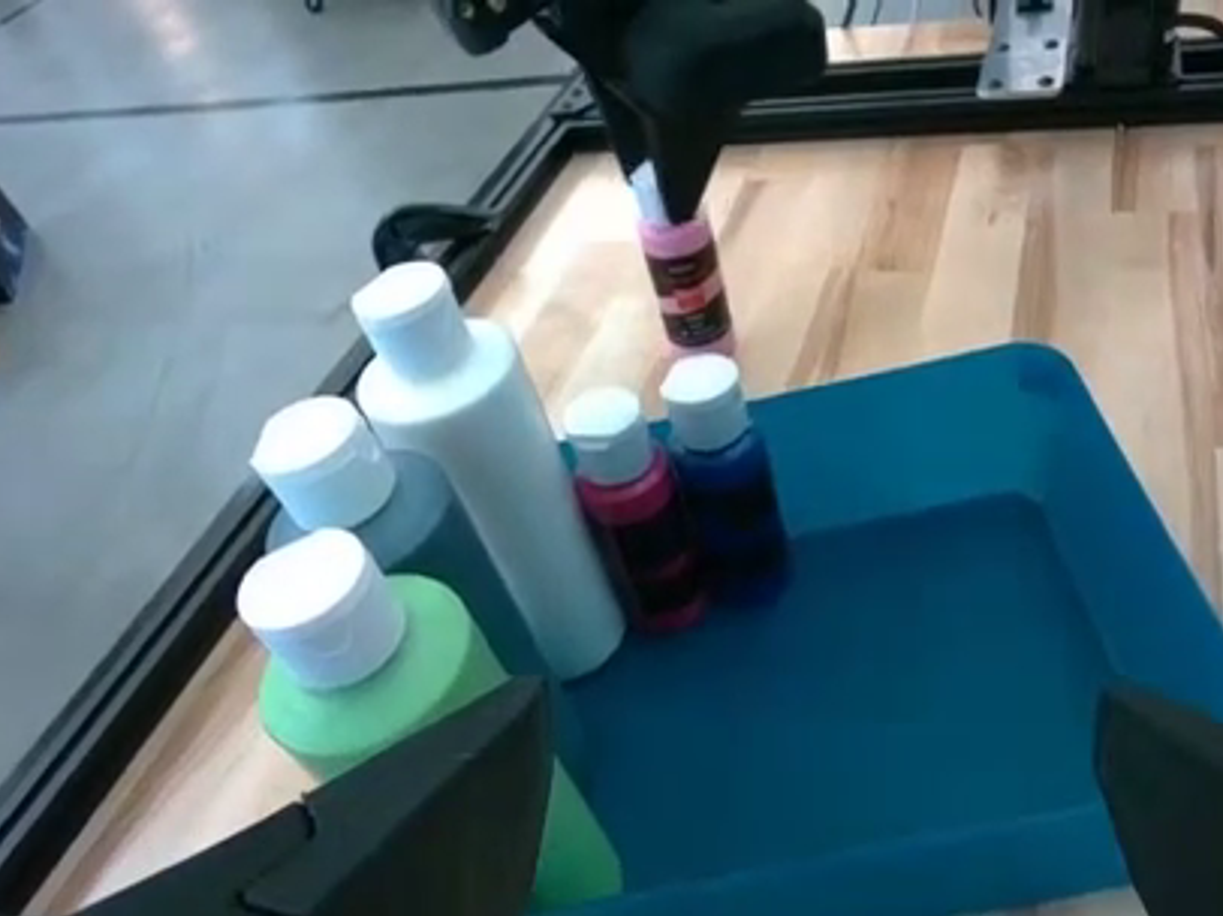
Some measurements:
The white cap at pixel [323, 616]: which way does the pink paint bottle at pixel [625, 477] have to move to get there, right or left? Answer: left
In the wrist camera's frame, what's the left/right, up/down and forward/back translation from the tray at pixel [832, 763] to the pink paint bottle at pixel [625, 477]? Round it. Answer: left 0.07 m / up 0.10 m / back 0.01 m
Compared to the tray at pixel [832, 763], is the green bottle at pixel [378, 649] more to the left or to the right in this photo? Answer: left
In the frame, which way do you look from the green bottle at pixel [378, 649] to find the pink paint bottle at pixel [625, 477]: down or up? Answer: up
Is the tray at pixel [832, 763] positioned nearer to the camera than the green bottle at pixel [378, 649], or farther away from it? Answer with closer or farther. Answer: farther
